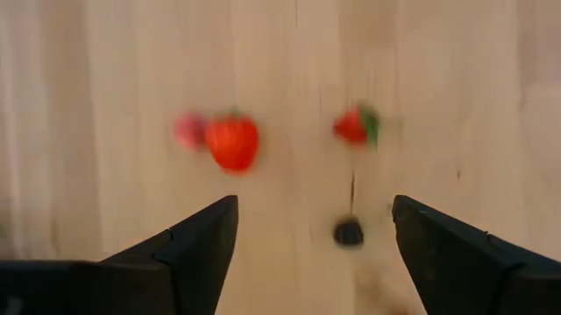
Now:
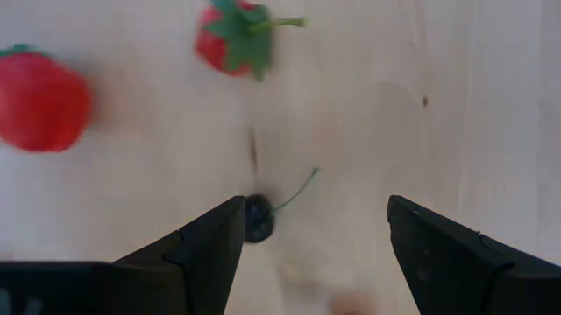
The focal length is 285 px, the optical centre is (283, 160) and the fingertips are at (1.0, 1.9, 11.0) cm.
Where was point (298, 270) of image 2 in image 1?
[369, 280]
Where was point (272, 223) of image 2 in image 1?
[362, 237]
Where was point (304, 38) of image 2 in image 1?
[395, 134]
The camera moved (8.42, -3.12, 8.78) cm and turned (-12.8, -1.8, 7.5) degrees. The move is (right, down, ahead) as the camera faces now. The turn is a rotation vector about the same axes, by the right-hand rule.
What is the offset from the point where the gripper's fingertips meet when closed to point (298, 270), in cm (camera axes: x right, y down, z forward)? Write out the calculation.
Match in image 1: (369, 280)
Lens distortion: small
Corrected for the turn = (369, 280) rotated by (12.8, 1.8, -7.5) degrees = (384, 200)
Disparity in x = 384 - 298 = 86 px
Pixels from centre = 384 - 283 = 101 px
Depth = (focal length · move right - pixels from centre · move ahead) / disparity = (285 · 8.42 - 101 · 8.78) / 86 = (2399.7 - 886.78) / 86 = 1512.92 / 86 = 17.6 cm
Right of the camera = (x - centre x) · depth / focal length = (298 - 283) · 17.6 / 285 = 0.9 cm
Down from the camera = (y - centre y) · depth / focal length = (270 - 160) · 17.6 / 285 = 6.8 cm
From the fingertips = (right, down, depth) - fingertips = (0.9, 6.8, 17.6) - (1.0, 1.9, 11.0) = (-0.1, 4.9, 6.6) cm
Between the fingers? no
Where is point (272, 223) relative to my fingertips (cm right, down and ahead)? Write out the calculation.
Match in image 1: (362, 237)
Lens distortion: small
Corrected for the turn = (362, 237) rotated by (12.8, 1.8, -7.5) degrees = (374, 161)
Disparity in x = 374 - 272 = 102 px
Pixels from centre = 374 - 283 = 91 px
Depth = (focal length · move right - pixels from centre · move ahead) / disparity = (285 · 8.42 - 91 · 8.78) / 102 = (2399.7 - 798.98) / 102 = 1600.72 / 102 = 15.7 cm
Right of the camera = (x - centre x) · depth / focal length = (272 - 283) · 15.7 / 285 = -0.6 cm
Down from the camera = (y - centre y) · depth / focal length = (223 - 160) · 15.7 / 285 = 3.5 cm
From the fingertips = (right, down, depth) - fingertips = (-0.6, 3.5, 15.7) - (1.0, 1.9, 11.0) = (-1.6, 1.6, 4.7) cm
Between the fingers? no
